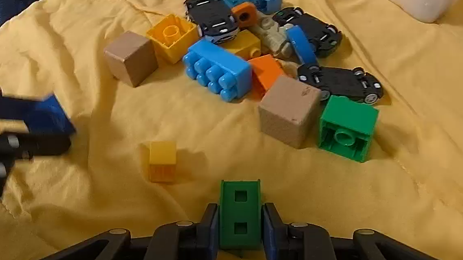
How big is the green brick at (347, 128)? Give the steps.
True span: about 3.3 cm
Edge pixels: (319, 118), (373, 137)
Apparent span = sqrt((373 - 319)^2 + (137 - 118)^2) = 57 px
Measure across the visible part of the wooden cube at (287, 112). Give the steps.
True span: about 3.9 cm
Edge pixels: (274, 139), (302, 83)
Apparent span = sqrt((302 - 274)^2 + (139 - 83)^2) = 63 px
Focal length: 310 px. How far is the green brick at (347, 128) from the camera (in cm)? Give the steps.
Depth = focal length * true span / apparent span = 310 * 3.3 / 57 = 17.9 cm
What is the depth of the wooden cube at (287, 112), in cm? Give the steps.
Depth = focal length * true span / apparent span = 310 * 3.9 / 63 = 19.2 cm
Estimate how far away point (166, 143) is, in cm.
18.0
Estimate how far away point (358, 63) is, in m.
0.235
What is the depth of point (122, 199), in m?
0.172
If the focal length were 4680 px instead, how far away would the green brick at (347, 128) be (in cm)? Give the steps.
Depth = focal length * true span / apparent span = 4680 * 3.3 / 57 = 270.9 cm
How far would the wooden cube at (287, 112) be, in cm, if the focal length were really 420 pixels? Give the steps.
Depth = focal length * true span / apparent span = 420 * 3.9 / 63 = 26.0 cm
